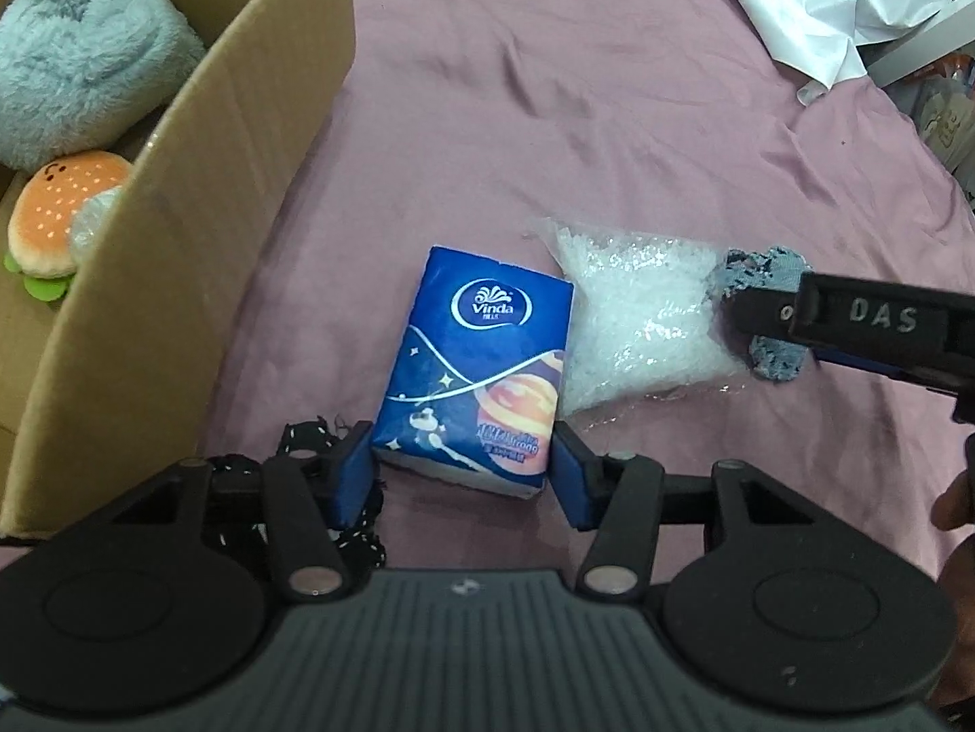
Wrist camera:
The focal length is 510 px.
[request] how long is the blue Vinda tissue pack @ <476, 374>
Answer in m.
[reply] That's around 0.068 metres.
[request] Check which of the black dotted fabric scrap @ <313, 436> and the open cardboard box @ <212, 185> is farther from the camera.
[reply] The black dotted fabric scrap is the more distant one.
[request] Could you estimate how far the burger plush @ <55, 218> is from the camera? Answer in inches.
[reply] Estimated at 5.2 inches.
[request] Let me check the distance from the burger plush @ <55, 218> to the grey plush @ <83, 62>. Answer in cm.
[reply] 5.5 centimetres or so.
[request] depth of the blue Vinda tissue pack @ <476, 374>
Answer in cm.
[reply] Maybe 13.8 centimetres.
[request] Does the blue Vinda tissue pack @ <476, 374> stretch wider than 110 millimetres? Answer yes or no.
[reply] no
